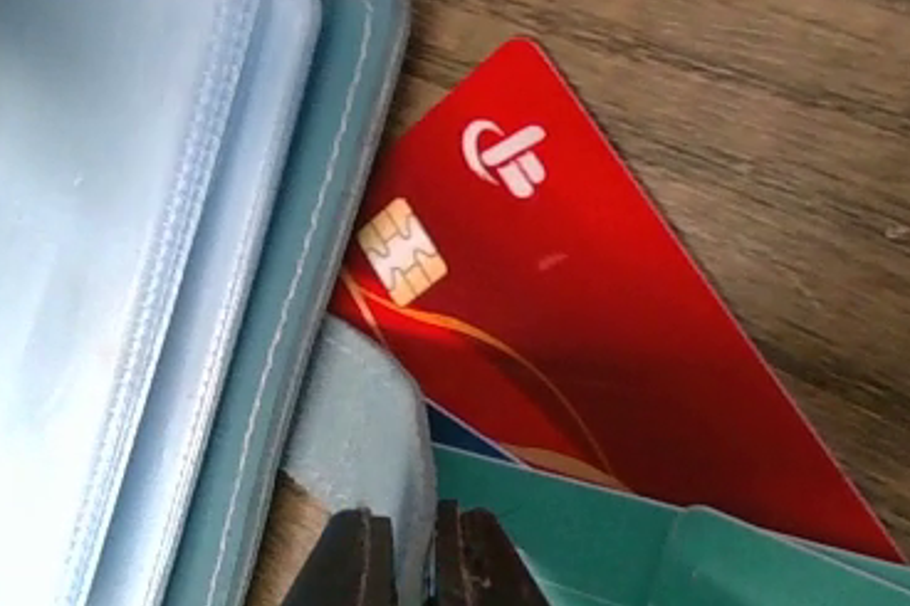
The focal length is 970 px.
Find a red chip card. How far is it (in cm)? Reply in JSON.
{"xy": [597, 295], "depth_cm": 10.2}
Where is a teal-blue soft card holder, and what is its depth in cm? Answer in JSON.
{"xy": [105, 295], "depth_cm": 12.0}
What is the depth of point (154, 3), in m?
0.12
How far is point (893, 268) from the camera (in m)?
0.09
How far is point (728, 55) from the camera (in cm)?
9.5
